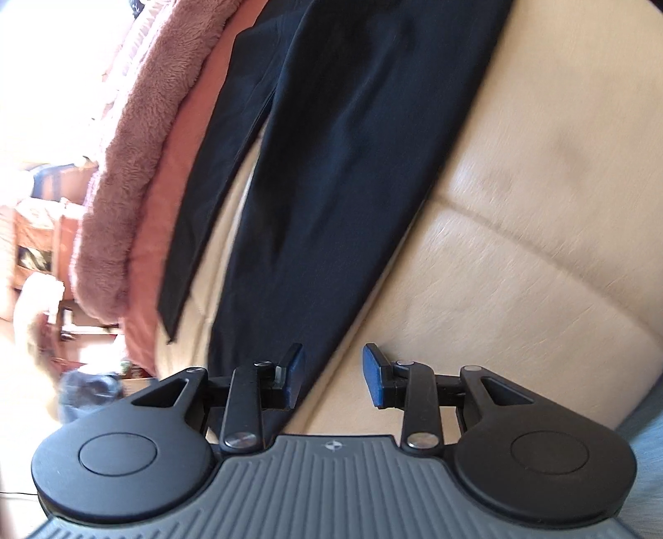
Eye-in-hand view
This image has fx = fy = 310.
<question>Identify the one closer to the camera: point (318,138) or point (579,282).</question>
<answer>point (579,282)</answer>
<question>Find the distance between point (117,114) and the camera.</question>
<answer>34.7cm</answer>
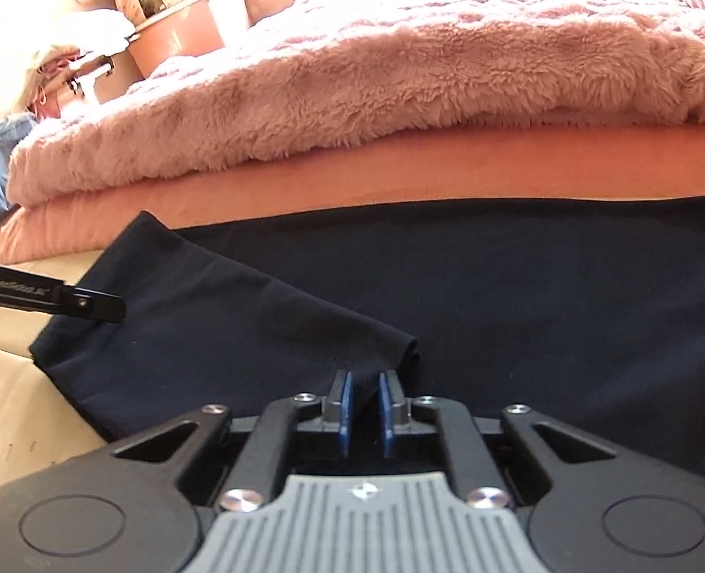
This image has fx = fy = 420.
<question>Identify the one closer to the camera: point (459,471) or point (241,328).</question>
<answer>point (459,471)</answer>
<question>Find the distance between point (669,348) and the camera.</question>
<answer>13.6cm</answer>
